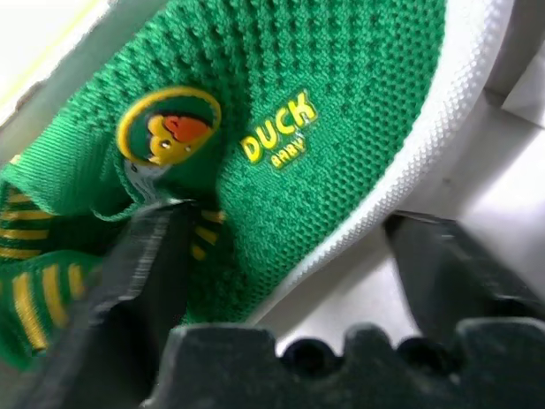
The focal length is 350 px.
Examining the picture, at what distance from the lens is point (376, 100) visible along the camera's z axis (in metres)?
0.080

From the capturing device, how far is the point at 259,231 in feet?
0.302

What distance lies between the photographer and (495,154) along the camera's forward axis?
4.10 inches

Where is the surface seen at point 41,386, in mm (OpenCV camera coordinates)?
(-35, 27, 51)

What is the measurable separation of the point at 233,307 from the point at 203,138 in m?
0.047

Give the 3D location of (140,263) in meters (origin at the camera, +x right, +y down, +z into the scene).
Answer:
(-0.024, 0.011, 0.064)

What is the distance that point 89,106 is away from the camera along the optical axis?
0.071 metres

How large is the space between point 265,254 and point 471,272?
47mm

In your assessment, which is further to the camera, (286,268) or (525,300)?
(286,268)

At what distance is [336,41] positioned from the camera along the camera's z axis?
0.251 ft

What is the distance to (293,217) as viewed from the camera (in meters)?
0.088

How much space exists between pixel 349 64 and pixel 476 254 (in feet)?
0.160

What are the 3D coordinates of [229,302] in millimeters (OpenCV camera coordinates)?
(-12, 27, 96)

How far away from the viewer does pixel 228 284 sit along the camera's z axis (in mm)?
95

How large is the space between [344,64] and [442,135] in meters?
0.027

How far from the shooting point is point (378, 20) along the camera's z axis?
0.074 meters

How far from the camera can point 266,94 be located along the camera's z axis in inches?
3.32

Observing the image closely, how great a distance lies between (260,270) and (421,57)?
64 millimetres

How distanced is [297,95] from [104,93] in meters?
0.042

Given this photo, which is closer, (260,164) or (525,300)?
(525,300)
